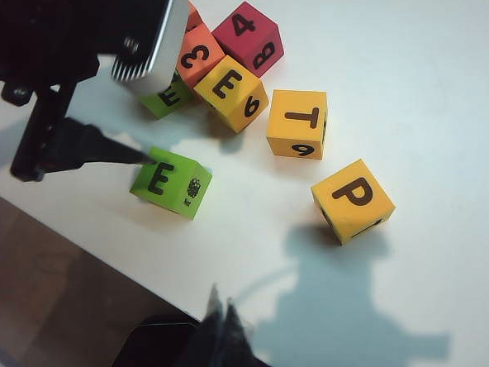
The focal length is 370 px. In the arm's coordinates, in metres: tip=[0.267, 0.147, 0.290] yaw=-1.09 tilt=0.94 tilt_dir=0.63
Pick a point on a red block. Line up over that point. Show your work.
Red block: pixel (249, 36)
Going straight down, the gripper lands at: (308, 316)
Offset right in the picture: about -0.049 m
Offset up in the picture: about 0.265 m
Picture right, in the arm's axes = (cos(yaw), sin(yaw)) = (cos(-1.09), sin(-1.09)) = (0.462, -0.887)
Picture up, in the arm's axes = (-sin(yaw), cos(yaw)) = (0.887, 0.462)
Move = offset right * picture right + offset up * picture up = -0.049 * (0.462, -0.887) + 0.265 * (0.887, 0.462) = (0.212, 0.166) m
Goal = tip + move = (0.267, 0.147) + (0.212, 0.166) = (0.479, 0.313) m
Distance to move = sqrt(0.212^2 + 0.166^2) = 0.269 m
Lined up before moving (within 0.02 m)? 0.269 >= 0.02, so no
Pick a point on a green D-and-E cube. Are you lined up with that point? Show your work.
Green D-and-E cube: pixel (175, 183)
Going straight down, the gripper lands at: (308, 316)
Offset right in the picture: about -0.116 m
Offset up in the picture: about 0.112 m
Picture right, in the arm's axes = (cos(yaw), sin(yaw)) = (cos(-1.09), sin(-1.09)) = (0.462, -0.887)
Picture up, in the arm's axes = (-sin(yaw), cos(yaw)) = (0.887, 0.462)
Move = offset right * picture right + offset up * picture up = -0.116 * (0.462, -0.887) + 0.112 * (0.887, 0.462) = (0.046, 0.155) m
Goal = tip + move = (0.267, 0.147) + (0.046, 0.155) = (0.313, 0.302) m
Distance to move = sqrt(0.046^2 + 0.155^2) = 0.162 m
Lined up (within 0.02 m)? 0.162 >= 0.02, so no
